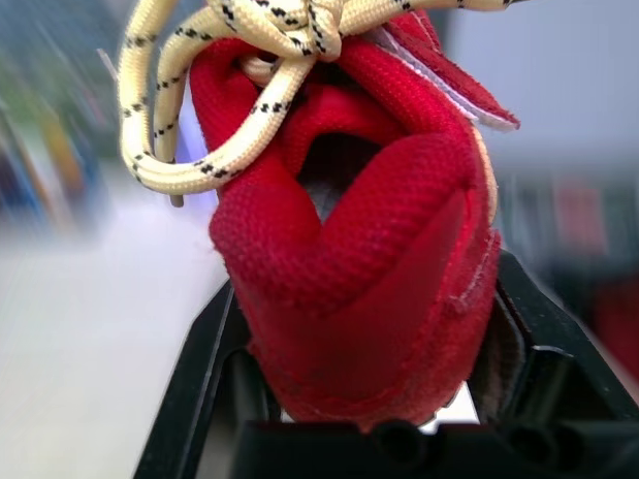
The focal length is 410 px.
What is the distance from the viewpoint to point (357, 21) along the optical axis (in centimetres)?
6.2

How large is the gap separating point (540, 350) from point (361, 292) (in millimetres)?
32

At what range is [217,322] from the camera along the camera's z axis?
0.073 metres

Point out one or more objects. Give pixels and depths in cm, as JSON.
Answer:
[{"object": "red yellow-laced shoe", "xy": [354, 250], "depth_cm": 5.2}]

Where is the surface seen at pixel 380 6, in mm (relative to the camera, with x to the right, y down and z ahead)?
(9, -36, 62)

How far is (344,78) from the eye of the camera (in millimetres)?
71

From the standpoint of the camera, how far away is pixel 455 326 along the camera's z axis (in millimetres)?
61

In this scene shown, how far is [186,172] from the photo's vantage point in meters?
0.063

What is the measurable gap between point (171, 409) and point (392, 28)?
72mm

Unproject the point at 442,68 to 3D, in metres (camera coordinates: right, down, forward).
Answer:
(0.022, -0.031, 0.071)

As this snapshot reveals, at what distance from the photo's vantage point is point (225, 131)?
0.064 metres

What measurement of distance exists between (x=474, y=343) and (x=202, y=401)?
44 millimetres

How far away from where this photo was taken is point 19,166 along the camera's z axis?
0.460 metres

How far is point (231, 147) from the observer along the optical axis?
0.060 metres
